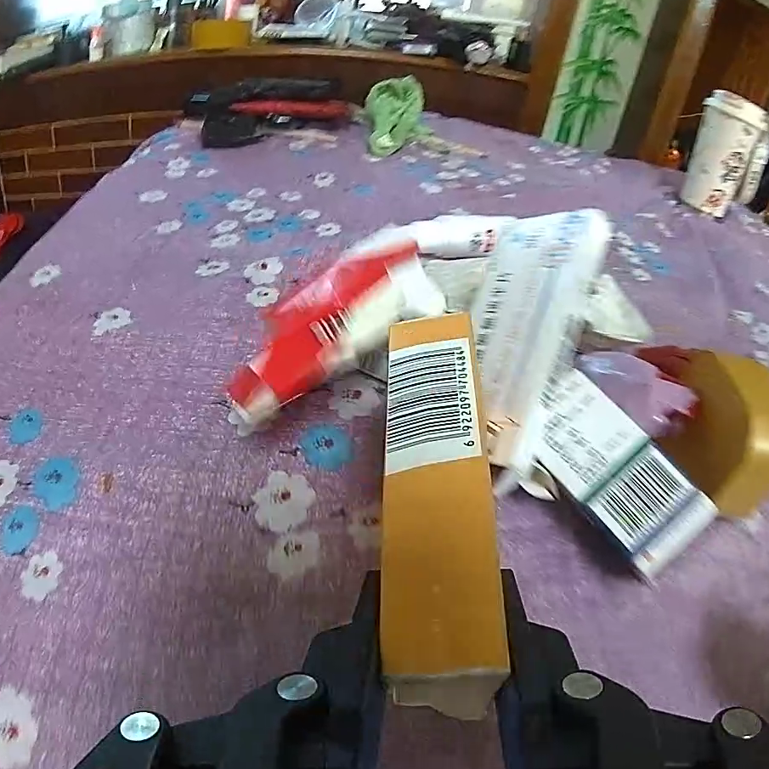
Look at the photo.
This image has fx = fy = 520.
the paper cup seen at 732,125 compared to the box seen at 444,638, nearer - the box
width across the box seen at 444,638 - 0.023m
